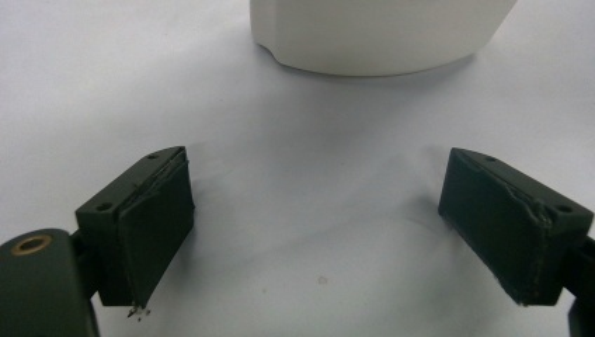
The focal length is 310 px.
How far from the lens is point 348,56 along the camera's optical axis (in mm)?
115

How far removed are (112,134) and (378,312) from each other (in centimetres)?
11.1

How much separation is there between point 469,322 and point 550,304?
0.029 m

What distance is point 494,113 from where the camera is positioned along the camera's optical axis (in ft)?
0.393

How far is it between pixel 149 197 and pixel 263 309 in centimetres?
4.7

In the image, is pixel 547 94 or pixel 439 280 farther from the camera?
pixel 547 94

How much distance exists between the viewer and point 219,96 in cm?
12.1

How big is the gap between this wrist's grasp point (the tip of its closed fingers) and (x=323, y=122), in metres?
0.020

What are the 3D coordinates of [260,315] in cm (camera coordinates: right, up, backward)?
(-1.1, -4.3, -9.0)

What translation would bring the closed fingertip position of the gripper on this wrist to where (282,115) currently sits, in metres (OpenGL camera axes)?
(-0.016, 0.022, -0.006)

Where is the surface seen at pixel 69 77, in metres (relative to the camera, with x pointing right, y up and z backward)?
(-0.094, 0.037, -0.124)

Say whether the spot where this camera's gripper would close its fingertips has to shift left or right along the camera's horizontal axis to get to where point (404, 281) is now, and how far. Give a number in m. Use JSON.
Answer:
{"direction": "right", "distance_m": 0.023}

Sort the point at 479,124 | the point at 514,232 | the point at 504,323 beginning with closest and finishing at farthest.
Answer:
the point at 514,232, the point at 504,323, the point at 479,124

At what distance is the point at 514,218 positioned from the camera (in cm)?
6.8

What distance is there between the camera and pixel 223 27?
13.7 cm

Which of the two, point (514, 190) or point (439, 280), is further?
point (439, 280)

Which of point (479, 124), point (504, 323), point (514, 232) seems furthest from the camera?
point (479, 124)

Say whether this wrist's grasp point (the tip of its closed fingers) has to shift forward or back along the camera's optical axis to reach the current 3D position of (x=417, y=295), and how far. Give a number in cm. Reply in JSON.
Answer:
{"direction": "back", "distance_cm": 1.9}

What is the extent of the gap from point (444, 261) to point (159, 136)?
0.354 ft

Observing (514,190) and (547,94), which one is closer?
(514,190)

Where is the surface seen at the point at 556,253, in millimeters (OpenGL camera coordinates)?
(53, -17, -62)

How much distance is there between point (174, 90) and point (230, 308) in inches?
3.34

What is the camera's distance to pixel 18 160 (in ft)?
0.356

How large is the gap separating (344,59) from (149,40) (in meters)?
0.086

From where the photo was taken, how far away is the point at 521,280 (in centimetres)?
6.7

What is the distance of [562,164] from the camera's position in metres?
0.111

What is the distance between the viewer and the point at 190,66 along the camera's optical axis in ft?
0.417
